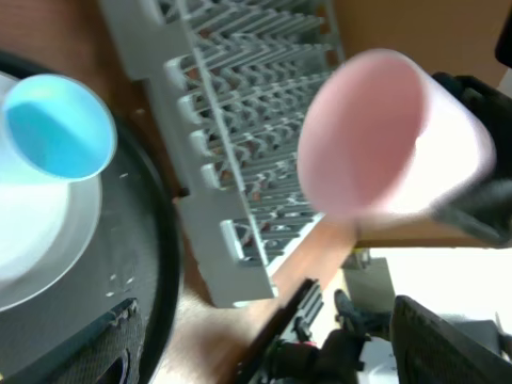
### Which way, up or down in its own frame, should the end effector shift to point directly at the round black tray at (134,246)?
For pointing at the round black tray at (134,246), the required vertical shift in the gripper's frame is down.

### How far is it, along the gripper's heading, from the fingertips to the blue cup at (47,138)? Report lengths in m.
0.221 m.

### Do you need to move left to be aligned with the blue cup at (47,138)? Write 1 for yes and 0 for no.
1

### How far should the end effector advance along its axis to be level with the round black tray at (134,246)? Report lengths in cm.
The round black tray at (134,246) is 24.4 cm ahead.

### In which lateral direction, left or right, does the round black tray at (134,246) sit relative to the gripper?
For the round black tray at (134,246), it's left.

